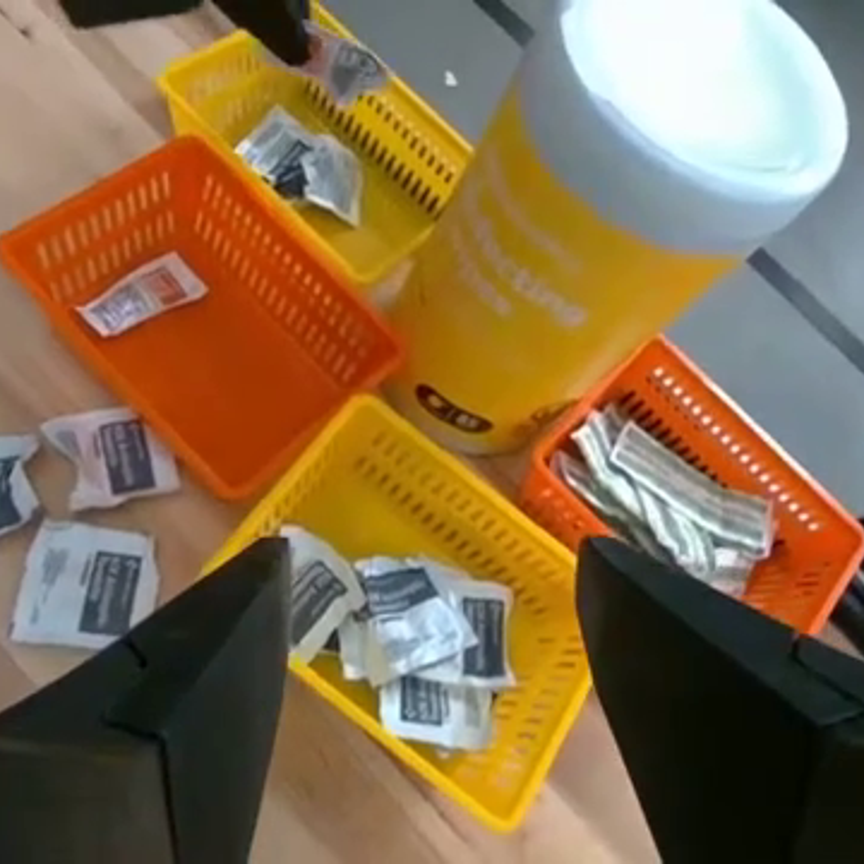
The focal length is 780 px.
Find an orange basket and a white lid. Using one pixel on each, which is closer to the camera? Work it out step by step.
Orange basket: pixel (212, 313), depth ≈ 40.1 cm
White lid: pixel (622, 195), depth ≈ 23.4 cm
Comparison: 23.4 < 40.1
Closer to the camera: white lid
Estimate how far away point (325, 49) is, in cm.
34.8
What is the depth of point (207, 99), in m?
0.416
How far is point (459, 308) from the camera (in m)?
0.320
